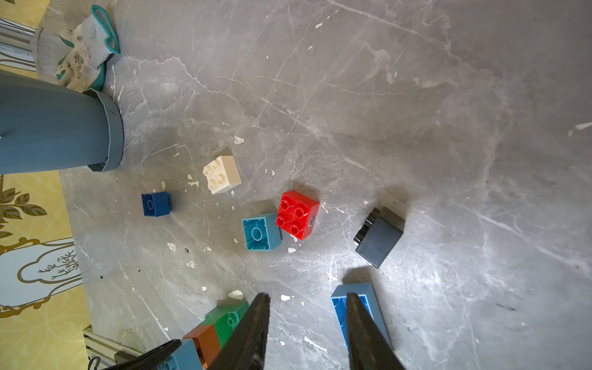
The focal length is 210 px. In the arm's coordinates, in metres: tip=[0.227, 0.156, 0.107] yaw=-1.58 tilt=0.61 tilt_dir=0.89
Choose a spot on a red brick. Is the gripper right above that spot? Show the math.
Red brick: at (298, 215)
Going straight down, the gripper lands at: (359, 236)
Offset right in the image: about -0.049 m
Offset up in the image: about 0.016 m
Image right, in the arm's axes = (cos(yaw), sin(yaw)) = (cos(-1.58), sin(-1.58)) = (-0.009, -1.000)
Image up, in the arm's axes = (-sin(yaw), cos(yaw)) = (1.000, -0.009)
Move = offset right * image right + offset up * image up = -0.049 * (-0.009, -1.000) + 0.016 * (1.000, -0.009) = (0.016, 0.049) m
New position = tip + move = (0.227, 0.156) + (0.016, 0.049) = (0.243, 0.205) m
Length of the move = sqrt(0.016^2 + 0.049^2) = 0.052 m
Lined up (within 0.02 m)? 0.052 >= 0.02, so no
